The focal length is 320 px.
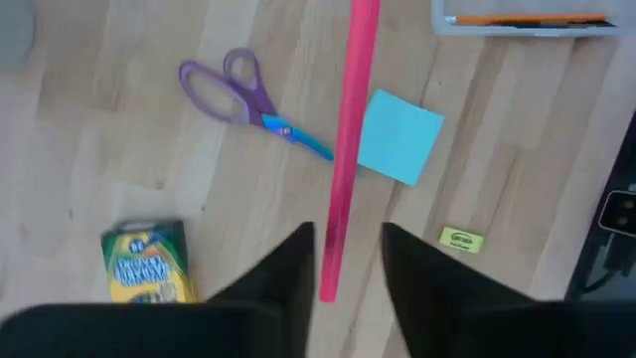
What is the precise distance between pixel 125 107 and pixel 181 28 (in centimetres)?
9.9

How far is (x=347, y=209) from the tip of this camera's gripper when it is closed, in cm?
1.5

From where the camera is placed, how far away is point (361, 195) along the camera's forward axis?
0.345 meters

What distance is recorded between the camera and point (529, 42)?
336mm

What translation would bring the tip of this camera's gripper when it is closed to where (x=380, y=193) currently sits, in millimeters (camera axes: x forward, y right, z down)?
(236, 54, -7)

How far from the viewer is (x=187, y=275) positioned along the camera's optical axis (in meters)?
0.329

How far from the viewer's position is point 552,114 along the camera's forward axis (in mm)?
345

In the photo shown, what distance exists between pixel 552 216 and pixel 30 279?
1.875 feet

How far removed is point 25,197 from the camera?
12.99 inches

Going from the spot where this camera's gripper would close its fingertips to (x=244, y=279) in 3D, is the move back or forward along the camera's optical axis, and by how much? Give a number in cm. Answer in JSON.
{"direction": "back", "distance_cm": 4.1}

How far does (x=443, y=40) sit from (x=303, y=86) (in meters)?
0.154

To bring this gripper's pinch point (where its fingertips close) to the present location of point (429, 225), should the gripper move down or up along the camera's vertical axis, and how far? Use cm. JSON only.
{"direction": "down", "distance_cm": 2.8}

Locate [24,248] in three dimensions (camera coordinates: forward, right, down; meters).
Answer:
(0.335, -0.312, 0.070)

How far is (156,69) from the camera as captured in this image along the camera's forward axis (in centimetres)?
32.3

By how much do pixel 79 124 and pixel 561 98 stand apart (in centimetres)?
50.8

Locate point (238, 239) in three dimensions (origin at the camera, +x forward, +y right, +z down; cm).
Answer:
(34.4, -8.7, 6.1)

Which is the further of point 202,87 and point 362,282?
point 362,282

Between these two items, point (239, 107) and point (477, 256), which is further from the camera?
point (477, 256)

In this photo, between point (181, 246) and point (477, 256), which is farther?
point (477, 256)

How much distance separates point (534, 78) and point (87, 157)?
476 mm

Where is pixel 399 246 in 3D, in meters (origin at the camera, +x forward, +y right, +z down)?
(0.086, 0.021, 0.017)

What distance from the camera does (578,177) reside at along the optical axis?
35.3cm

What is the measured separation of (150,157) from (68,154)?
3.31 inches

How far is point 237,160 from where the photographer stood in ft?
1.101

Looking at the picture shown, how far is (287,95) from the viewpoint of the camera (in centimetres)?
33.1
